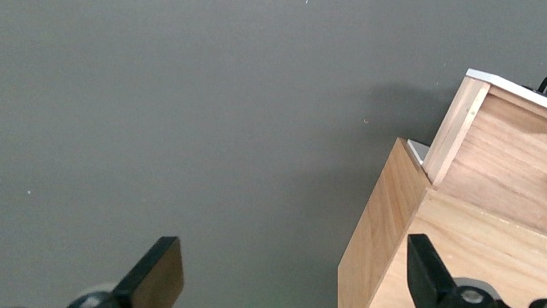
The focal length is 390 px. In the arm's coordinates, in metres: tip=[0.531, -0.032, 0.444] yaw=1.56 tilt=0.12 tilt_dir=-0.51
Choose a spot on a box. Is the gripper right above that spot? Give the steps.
Box: pixel (392, 241)
Going straight down, the gripper lands at: (330, 98)
Offset right in the image ≈ 0.078 m
Offset up in the image ≈ -0.143 m
Image right, in the arm's axes = (cos(yaw), sin(yaw)) = (cos(1.56), sin(1.56)) = (0.011, 1.000)
Image up, in the arm's axes = (-sin(yaw), cos(yaw)) = (-1.000, 0.011)
Move = offset right × image right + offset up × image up = 0.078 × (0.011, 1.000) + (-0.143) × (-1.000, 0.011) = (0.144, 0.076) m
New position = tip + move = (0.531, -0.032) + (0.144, 0.076) = (0.675, 0.044) m
Length of the move = √(0.144² + 0.076²) = 0.163 m
Lined up (within 0.02 m)? 0.163 ≥ 0.02, so no
